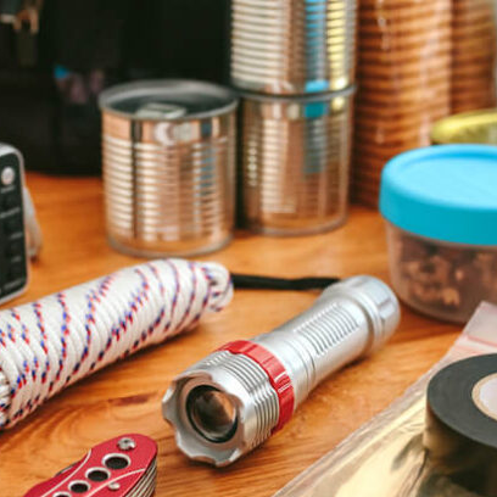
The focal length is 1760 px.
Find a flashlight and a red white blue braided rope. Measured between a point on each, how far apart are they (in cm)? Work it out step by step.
Flashlight: at (275, 372), depth ≈ 56.2 cm
Red white blue braided rope: at (55, 344), depth ≈ 58.3 cm
Gap in the image plane ≈ 7.3 cm
Depth gap = 58.3 - 56.2 = 2.1 cm
Total distance = √(gap in the image plane² + depth gap²) = √(7.3² + 2.1²) = 7.6 cm
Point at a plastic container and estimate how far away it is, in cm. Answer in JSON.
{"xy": [476, 227], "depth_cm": 63.1}
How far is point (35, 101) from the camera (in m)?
0.773
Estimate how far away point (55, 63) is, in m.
0.757
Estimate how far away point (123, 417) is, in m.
0.593
